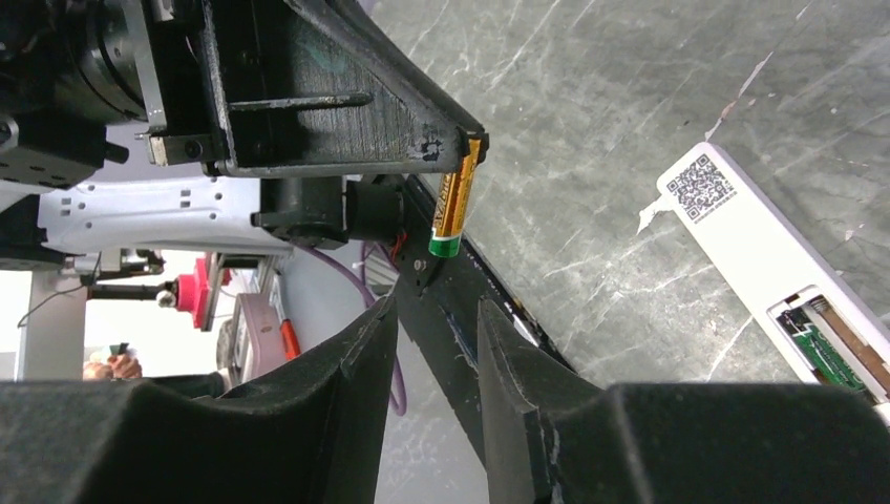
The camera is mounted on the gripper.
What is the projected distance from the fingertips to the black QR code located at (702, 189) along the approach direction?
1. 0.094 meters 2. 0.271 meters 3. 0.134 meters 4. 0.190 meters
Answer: 1
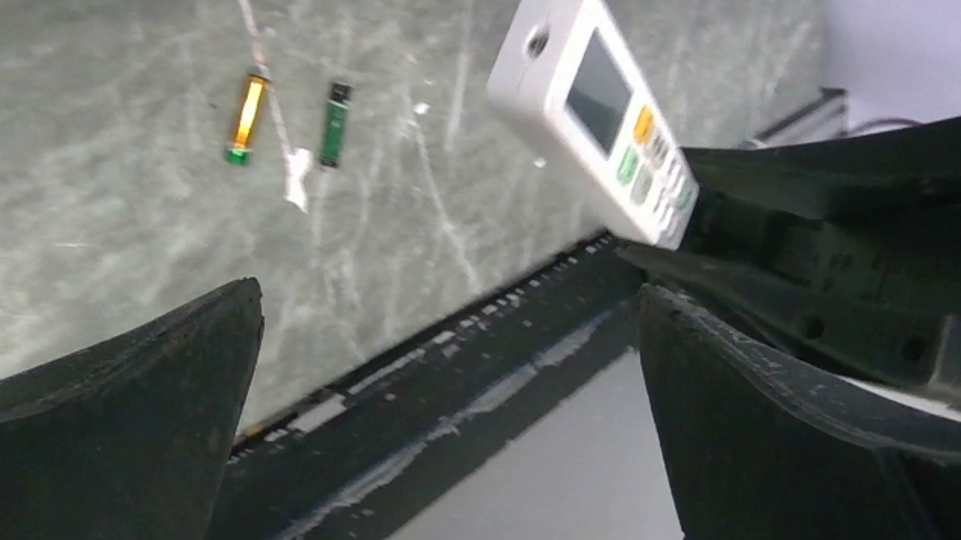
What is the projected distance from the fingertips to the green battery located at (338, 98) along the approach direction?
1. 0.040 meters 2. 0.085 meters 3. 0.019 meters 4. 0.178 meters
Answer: 4
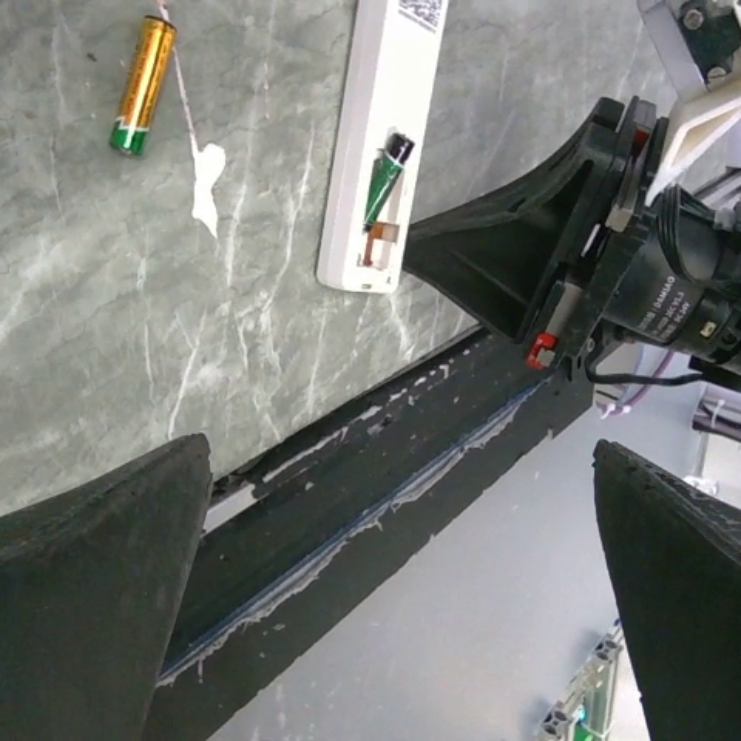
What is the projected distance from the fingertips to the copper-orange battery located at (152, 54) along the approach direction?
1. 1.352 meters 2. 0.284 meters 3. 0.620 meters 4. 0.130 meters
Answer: 4
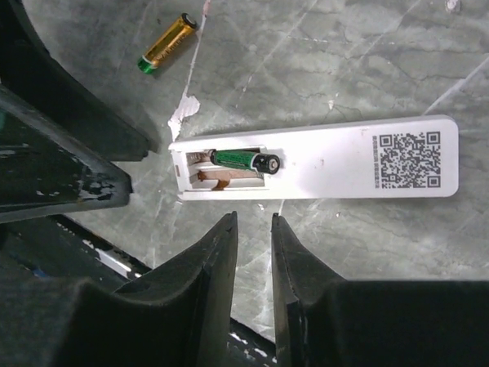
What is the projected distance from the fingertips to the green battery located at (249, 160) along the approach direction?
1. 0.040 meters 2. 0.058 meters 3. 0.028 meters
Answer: 1
